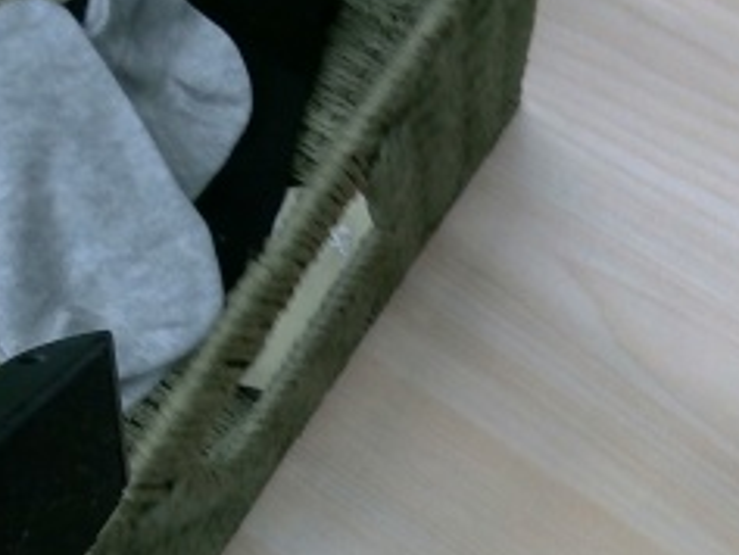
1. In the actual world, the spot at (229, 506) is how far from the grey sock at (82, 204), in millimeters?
I'd say 108 mm.
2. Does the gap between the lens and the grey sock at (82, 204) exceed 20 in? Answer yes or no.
no
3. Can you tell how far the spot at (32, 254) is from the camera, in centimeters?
Estimated at 20.9 cm.
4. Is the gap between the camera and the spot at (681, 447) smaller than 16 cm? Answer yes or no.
no
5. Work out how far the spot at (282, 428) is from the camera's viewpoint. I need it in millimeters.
It's 220 mm away.
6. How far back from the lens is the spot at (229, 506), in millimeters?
Its depth is about 218 mm.
